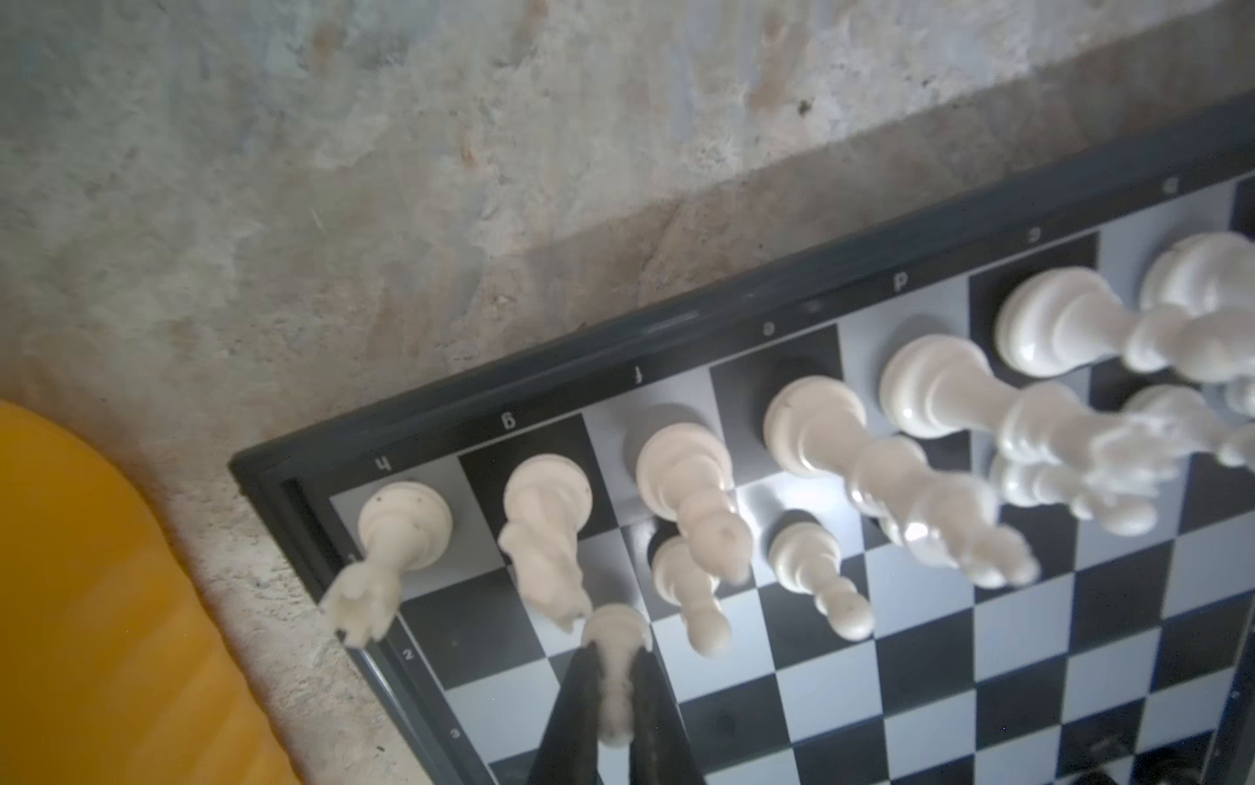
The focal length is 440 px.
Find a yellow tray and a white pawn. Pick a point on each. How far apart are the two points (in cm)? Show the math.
Yellow tray: at (102, 612), depth ≈ 9.0 cm
White pawn: at (615, 632), depth ≈ 9.4 cm
Gap in the image plane ≈ 10.6 cm
Depth gap = 9.4 − 9.0 = 0.4 cm
Distance = √(gap in the image plane² + depth gap²) = √(10.6² + 0.4²) = 10.6 cm
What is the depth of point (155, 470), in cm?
10.8
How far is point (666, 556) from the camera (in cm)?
9.9
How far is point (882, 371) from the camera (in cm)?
9.1
